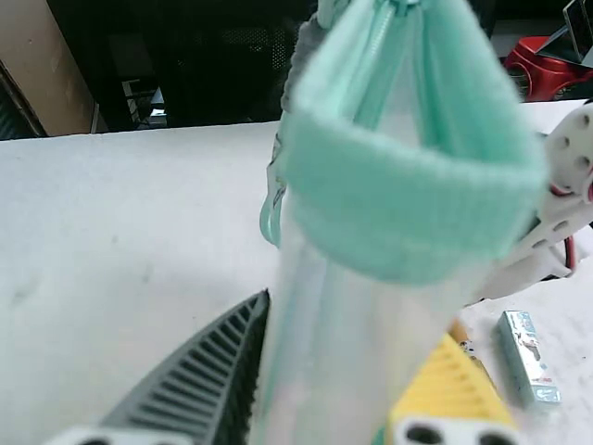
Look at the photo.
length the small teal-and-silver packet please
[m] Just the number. 0.057
